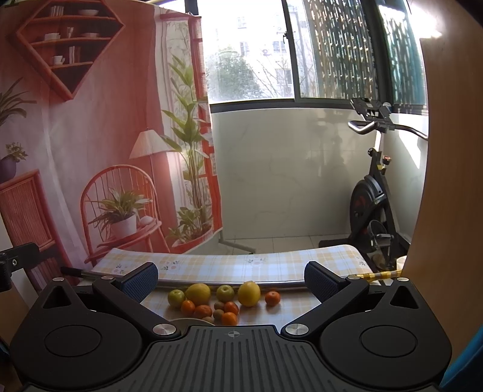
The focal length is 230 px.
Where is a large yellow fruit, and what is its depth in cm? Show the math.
Location: (249, 292)
Endpoints: (237, 293), (260, 293)
Apparent size = 260 - 237 = 23 px
Physical size ≈ 5.4 cm
Depth = focal length * physical size / apparent size = 230 * 5.4 / 23 = 54.0 cm
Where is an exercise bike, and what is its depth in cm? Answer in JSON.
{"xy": [374, 228], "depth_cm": 85.0}
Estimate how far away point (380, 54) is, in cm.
116.3
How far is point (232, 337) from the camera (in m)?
0.055
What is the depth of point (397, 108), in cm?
119.2
